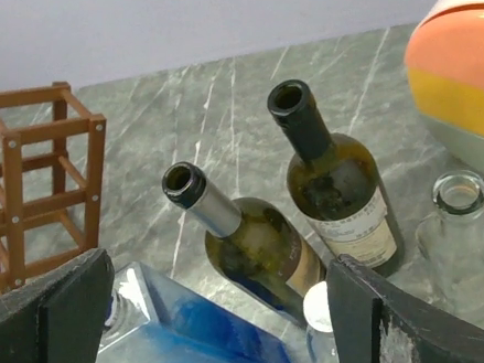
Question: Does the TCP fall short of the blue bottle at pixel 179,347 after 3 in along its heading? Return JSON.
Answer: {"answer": false}

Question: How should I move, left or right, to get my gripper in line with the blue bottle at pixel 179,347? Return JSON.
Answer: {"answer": "left"}

